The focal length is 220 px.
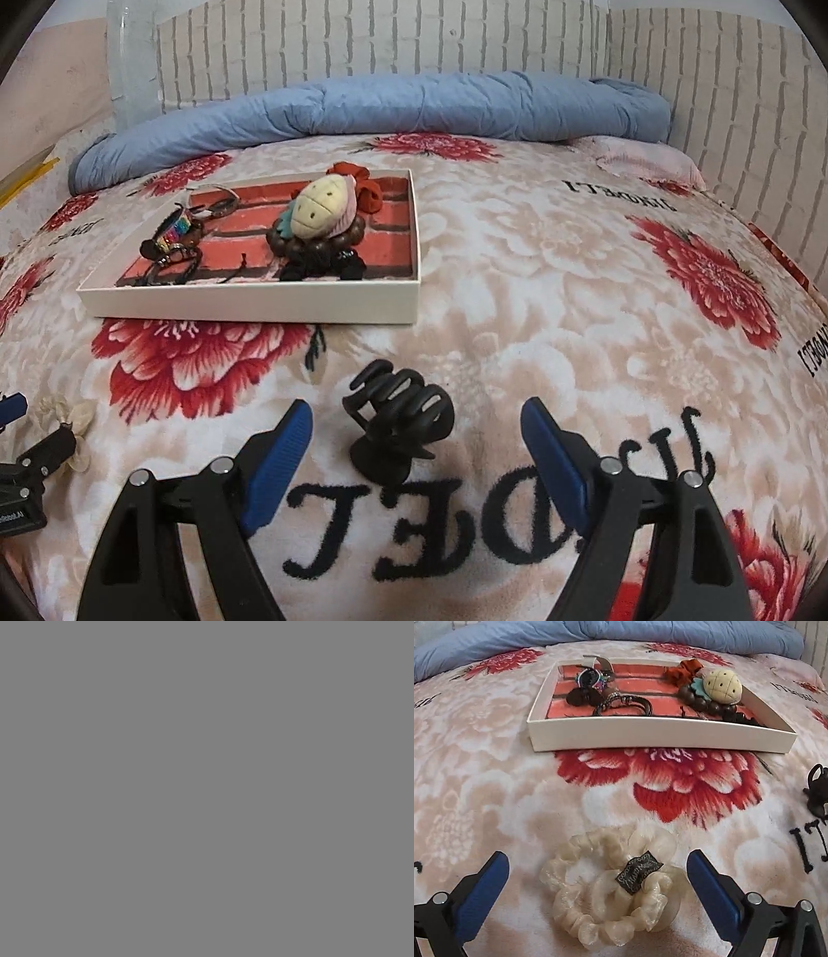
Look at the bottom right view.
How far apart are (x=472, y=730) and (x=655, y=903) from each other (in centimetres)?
28.2

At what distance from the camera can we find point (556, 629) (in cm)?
57.5

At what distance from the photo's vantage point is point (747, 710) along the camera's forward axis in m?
0.31

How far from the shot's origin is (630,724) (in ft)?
0.62

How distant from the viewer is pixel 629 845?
0.13 meters

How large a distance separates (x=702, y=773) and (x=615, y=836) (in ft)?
0.40

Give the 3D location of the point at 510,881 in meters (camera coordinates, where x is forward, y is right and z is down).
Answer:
(0.119, -0.070, 0.061)

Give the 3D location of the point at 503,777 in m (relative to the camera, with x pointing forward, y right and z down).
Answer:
(0.179, -0.107, -0.011)

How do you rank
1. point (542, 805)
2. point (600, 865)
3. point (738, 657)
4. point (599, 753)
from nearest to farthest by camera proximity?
point (600, 865) < point (542, 805) < point (599, 753) < point (738, 657)

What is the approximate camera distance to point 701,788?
18.5 cm

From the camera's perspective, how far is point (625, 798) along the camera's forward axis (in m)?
0.17

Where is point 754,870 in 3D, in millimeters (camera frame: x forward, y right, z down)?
(132, 102, 59)

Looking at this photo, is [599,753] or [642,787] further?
[599,753]

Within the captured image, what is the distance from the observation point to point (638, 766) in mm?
201

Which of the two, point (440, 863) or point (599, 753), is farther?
point (599, 753)

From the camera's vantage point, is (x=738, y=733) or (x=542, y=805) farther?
(x=738, y=733)

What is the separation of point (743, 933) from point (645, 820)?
0.11 m

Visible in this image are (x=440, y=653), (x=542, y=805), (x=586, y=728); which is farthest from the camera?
(x=440, y=653)

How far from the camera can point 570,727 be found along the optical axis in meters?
0.18

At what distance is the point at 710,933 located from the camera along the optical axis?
102 mm

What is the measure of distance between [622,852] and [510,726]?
0.21 metres

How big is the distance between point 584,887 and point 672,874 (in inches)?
1.99

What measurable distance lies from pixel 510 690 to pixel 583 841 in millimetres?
337
